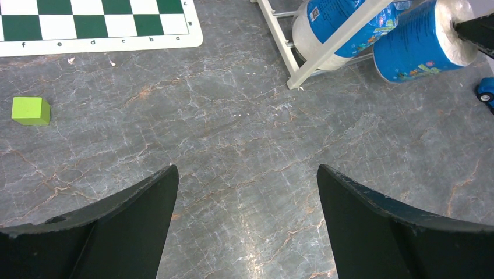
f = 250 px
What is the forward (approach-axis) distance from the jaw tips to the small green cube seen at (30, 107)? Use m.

0.120 m

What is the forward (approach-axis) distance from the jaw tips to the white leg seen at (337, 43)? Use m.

0.205 m

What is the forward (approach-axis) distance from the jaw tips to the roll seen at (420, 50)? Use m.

0.246 m

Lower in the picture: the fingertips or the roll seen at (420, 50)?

the fingertips

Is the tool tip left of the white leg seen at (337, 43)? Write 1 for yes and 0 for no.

1

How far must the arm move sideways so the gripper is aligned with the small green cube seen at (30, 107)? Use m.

0.236 m to the left

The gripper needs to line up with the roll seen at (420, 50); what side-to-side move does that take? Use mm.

247 mm to the right

